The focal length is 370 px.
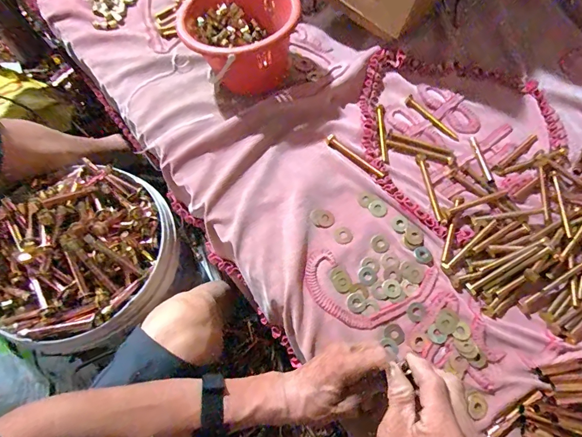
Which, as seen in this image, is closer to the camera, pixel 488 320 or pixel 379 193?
pixel 488 320

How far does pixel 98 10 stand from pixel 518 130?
0.756 metres

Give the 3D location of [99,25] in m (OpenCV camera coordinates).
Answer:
(-0.335, -0.340, 0.686)

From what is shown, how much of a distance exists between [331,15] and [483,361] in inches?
24.39

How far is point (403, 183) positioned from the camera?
1.763 ft

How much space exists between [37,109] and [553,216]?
98.8cm

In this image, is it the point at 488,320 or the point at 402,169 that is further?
the point at 402,169

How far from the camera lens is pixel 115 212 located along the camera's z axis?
0.634m

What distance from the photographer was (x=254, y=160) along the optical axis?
22.39 inches

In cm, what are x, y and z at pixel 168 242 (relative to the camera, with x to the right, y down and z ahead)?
(-20.4, 4.0, 64.5)

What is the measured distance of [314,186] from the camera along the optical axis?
0.535 meters

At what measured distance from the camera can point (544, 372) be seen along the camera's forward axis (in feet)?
1.413

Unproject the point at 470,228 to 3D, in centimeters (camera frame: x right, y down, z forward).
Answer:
(25.5, 1.4, 50.4)

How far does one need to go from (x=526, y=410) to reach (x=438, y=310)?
0.474ft

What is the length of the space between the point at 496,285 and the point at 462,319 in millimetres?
67

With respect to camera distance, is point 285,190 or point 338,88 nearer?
point 285,190

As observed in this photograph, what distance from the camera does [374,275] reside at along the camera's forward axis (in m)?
0.492

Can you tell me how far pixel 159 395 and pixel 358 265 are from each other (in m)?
0.273

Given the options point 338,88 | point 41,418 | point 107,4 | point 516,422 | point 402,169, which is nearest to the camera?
point 41,418

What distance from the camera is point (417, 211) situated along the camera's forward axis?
1.679 ft

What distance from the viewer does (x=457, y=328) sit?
0.454 meters

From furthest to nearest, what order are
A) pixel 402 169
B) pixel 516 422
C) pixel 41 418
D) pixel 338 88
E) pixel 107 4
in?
pixel 107 4 → pixel 338 88 → pixel 402 169 → pixel 516 422 → pixel 41 418

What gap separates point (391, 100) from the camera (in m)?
0.606
